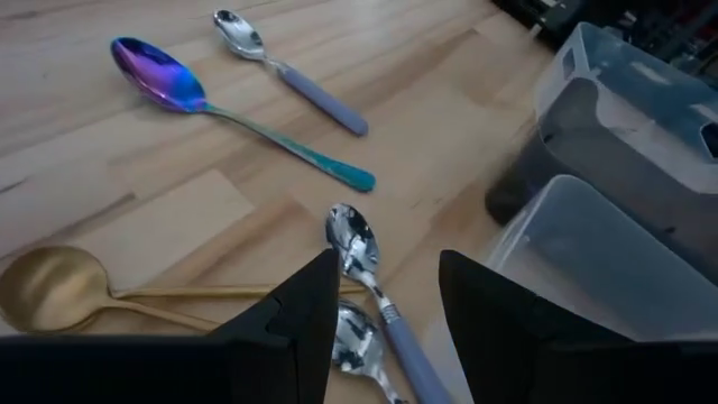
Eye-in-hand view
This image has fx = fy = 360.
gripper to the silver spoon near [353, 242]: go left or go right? left
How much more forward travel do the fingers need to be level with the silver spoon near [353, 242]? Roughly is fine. around 119 mm
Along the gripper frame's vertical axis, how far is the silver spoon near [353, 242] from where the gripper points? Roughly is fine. 49 mm down
